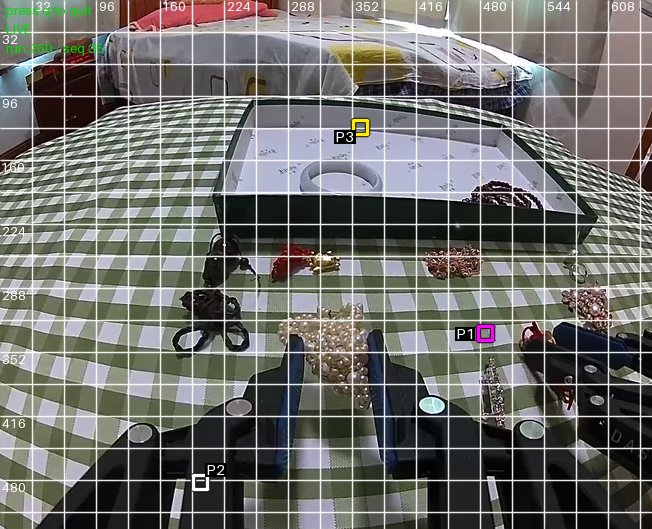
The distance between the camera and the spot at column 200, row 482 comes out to 0.050 m.
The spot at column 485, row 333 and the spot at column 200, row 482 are 0.176 m apart.
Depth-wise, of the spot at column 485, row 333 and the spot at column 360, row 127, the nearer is the spot at column 485, row 333.
